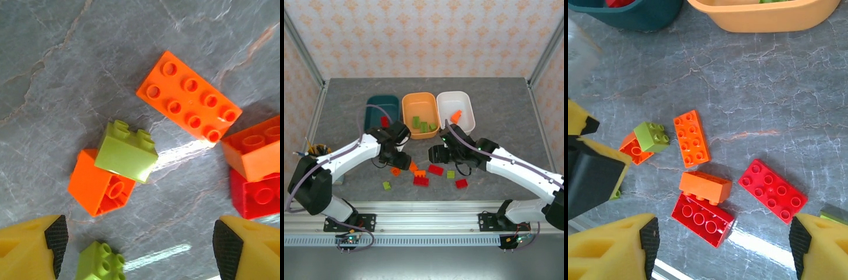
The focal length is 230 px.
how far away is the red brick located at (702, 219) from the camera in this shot 24.8 centimeters
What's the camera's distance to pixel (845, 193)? 20.8 centimeters
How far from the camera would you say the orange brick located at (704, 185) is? 23.6 centimeters
